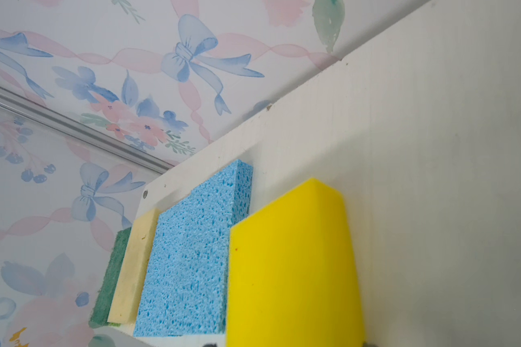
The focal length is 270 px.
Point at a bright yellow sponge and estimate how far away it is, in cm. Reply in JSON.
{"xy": [294, 339], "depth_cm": 11.0}
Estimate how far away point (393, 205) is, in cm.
12.8
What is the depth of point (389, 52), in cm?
16.0
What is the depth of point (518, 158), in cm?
9.9
